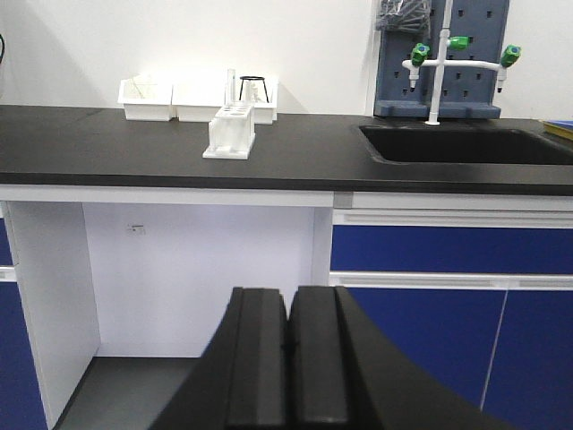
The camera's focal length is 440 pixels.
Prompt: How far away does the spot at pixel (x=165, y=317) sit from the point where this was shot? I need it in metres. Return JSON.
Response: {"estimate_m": 1.37}

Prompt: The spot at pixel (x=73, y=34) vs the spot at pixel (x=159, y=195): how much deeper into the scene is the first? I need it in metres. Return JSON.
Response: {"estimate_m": 0.59}

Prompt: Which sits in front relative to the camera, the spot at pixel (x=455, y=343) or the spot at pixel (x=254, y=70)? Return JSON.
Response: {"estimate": "spot at pixel (x=455, y=343)"}

